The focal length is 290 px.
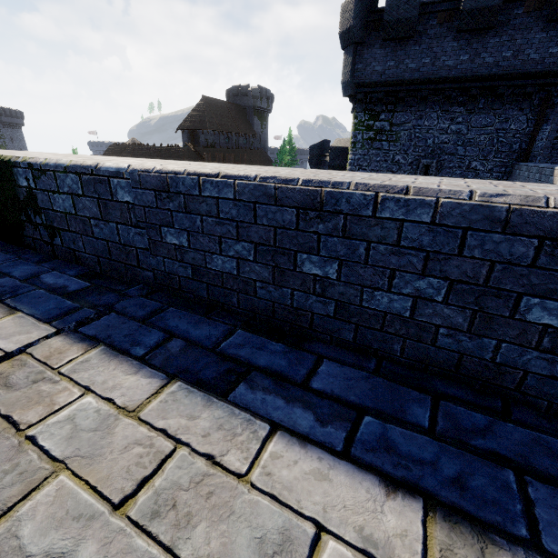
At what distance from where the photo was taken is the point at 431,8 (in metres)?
12.0

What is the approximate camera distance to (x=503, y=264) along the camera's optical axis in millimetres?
1315

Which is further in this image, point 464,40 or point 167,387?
point 464,40

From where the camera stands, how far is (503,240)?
1.28 meters

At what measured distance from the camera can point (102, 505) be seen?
40.4 inches

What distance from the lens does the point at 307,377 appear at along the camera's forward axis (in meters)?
1.67

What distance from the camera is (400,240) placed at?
1.48m

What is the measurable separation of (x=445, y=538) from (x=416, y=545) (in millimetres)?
119

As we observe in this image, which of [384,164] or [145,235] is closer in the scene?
[145,235]

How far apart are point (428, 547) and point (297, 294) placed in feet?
4.18

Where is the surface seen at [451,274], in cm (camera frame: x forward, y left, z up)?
(143, -86, 3)

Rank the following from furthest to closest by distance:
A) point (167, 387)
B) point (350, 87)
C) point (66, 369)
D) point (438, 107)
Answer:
point (350, 87) → point (438, 107) → point (66, 369) → point (167, 387)

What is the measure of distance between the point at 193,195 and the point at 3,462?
5.33 ft

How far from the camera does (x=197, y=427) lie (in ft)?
4.36

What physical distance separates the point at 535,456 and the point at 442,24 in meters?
16.9

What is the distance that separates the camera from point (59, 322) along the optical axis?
2.08 meters

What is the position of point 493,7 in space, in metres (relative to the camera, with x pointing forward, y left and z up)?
(10.89, -8.22, 10.42)

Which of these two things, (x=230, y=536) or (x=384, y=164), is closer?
(x=230, y=536)

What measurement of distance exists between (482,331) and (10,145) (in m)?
93.3

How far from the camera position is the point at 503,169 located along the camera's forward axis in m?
13.2

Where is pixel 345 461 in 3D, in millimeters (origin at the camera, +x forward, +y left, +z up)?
(1207, -277, -752)

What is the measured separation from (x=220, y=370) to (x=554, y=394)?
5.61 ft

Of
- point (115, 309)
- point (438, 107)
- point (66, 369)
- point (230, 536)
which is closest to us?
point (230, 536)
